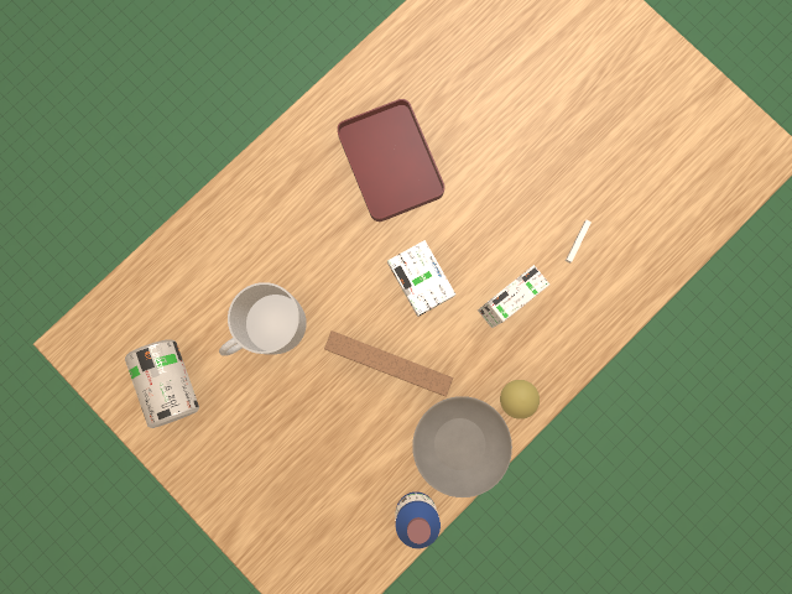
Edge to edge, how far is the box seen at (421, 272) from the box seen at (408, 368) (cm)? 6.9
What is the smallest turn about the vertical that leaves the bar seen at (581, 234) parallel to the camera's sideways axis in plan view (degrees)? 63
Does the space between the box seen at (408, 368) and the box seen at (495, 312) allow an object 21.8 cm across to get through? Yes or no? No
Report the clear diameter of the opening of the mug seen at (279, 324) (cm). 9.2
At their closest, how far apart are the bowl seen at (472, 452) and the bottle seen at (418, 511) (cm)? 1.8
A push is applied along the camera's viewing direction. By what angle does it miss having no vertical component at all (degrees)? 83
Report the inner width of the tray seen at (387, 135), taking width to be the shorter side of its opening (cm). 11.6
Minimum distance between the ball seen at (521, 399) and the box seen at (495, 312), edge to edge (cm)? 8.2
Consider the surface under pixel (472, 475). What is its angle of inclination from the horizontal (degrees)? 35
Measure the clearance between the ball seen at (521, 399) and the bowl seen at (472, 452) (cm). 1.1
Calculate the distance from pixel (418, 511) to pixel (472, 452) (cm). 14.0
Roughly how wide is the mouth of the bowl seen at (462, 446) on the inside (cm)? 13.8
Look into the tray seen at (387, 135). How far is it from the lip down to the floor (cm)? 1.8
